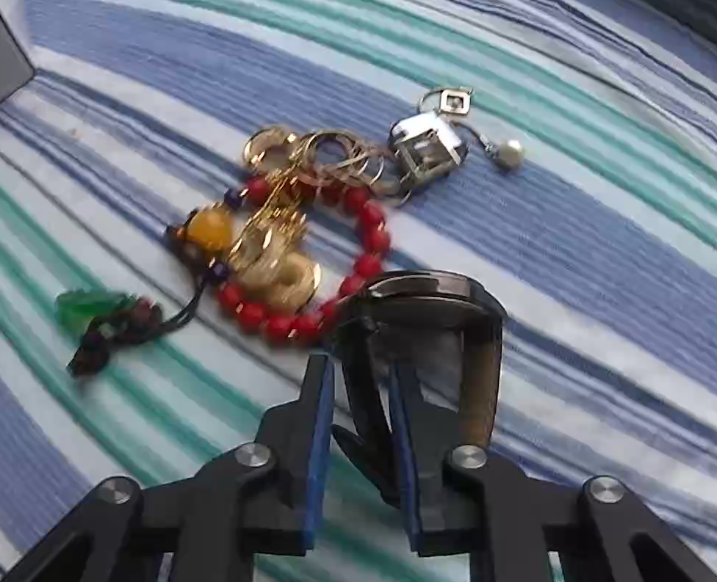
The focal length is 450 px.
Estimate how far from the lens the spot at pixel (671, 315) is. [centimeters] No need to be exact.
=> 14
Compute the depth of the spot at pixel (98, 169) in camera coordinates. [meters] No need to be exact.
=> 0.16
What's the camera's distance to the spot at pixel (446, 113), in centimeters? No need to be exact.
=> 17
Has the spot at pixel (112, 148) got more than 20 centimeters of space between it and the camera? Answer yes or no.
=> no
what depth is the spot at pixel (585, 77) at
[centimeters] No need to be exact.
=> 18
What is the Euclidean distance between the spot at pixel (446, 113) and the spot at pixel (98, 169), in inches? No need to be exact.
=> 6
